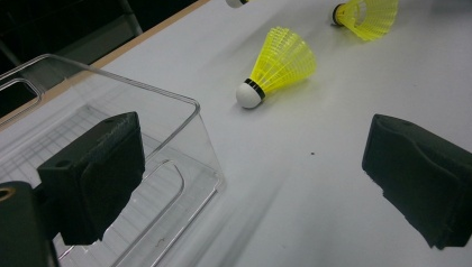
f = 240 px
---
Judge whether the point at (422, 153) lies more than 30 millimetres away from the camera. Yep.
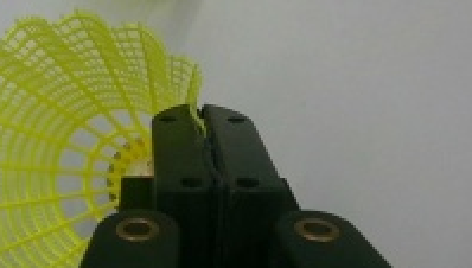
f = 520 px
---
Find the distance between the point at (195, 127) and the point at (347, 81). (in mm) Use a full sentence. Measured point to point, the point at (195, 127) and the point at (347, 81) are 92 millimetres apart.
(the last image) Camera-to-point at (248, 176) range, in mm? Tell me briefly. The camera depth at the point at (248, 176) is 89 millimetres.
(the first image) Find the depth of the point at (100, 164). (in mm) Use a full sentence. The point at (100, 164) lies at roughly 68 millimetres from the camera.
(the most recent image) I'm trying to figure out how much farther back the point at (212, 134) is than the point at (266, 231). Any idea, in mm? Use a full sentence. The front-to-back separation from the point at (266, 231) back to the point at (212, 134) is 25 millimetres.
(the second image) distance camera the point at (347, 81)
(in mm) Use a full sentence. By my estimate, the point at (347, 81) is 193 millimetres from the camera.
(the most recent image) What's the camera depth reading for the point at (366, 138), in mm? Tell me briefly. The camera depth at the point at (366, 138) is 186 millimetres.
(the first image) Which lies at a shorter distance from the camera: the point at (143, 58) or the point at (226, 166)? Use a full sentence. Weighing the point at (143, 58) against the point at (226, 166) for camera distance, the nearer is the point at (226, 166).
